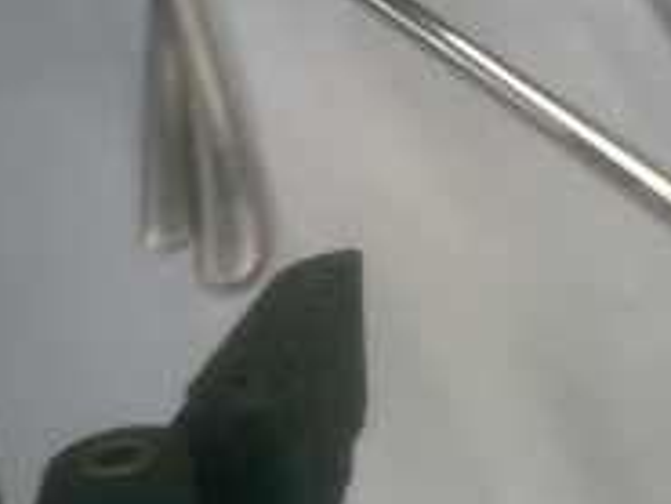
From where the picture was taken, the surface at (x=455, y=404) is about 8.2 inches away.
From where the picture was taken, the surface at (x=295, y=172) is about 9.3 inches away.
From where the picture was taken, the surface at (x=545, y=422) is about 8.0 inches away.
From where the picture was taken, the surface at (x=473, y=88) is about 9.3 inches away.
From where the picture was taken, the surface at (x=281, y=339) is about 3.2 inches away.
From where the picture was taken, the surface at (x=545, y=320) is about 8.3 inches away.
